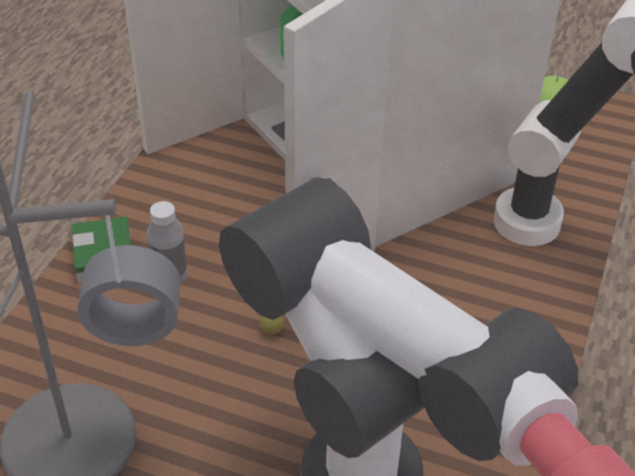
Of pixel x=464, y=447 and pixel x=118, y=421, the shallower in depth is pixel x=464, y=447.
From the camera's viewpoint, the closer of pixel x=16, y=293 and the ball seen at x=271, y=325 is the ball seen at x=271, y=325.
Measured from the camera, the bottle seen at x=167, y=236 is 1.282 m away.
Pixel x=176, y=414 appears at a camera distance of 1.195 m.
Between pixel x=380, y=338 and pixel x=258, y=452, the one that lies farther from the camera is pixel x=258, y=452.
